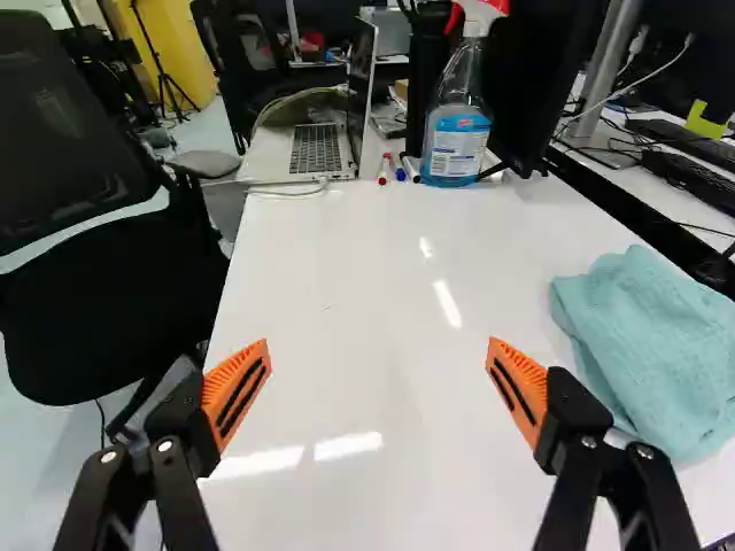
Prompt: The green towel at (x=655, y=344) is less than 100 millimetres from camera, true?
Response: No

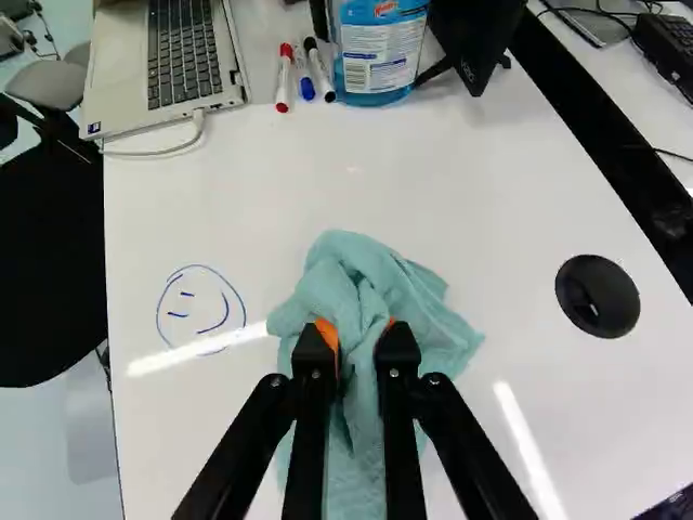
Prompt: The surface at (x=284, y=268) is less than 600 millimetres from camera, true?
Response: Yes

